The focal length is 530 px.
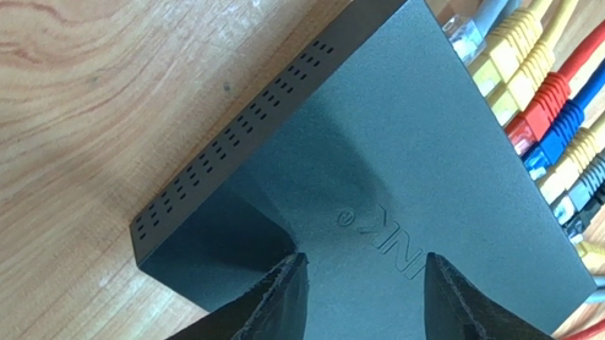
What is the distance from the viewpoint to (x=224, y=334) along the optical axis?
8.8 centimetres

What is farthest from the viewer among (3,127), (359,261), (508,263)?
(508,263)

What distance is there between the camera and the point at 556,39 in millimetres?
198

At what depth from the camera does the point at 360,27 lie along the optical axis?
0.145 m

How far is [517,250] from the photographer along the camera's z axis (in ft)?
0.596

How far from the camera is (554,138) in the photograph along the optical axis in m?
0.182

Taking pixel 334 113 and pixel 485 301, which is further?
pixel 334 113

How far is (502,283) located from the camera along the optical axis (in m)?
0.185

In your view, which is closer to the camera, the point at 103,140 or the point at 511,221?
the point at 103,140

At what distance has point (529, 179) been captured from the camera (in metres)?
0.172

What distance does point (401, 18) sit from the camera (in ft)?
0.451

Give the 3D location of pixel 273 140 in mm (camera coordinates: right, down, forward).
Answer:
(-7, -7, 138)

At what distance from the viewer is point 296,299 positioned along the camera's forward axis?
0.421 ft

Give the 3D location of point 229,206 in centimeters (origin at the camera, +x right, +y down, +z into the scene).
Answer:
(-1.8, 0.9, 13.9)

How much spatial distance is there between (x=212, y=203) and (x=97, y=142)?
1.44 inches

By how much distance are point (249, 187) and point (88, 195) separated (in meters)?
0.045

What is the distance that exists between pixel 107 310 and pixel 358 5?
0.116 metres

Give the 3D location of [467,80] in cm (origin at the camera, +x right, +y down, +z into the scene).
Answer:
(4.8, -2.6, 15.0)

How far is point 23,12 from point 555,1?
18.1 cm

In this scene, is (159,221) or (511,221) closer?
(159,221)

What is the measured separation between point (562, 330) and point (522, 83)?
18.1 centimetres

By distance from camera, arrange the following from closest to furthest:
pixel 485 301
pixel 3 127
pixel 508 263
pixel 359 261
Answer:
pixel 485 301 → pixel 3 127 → pixel 359 261 → pixel 508 263
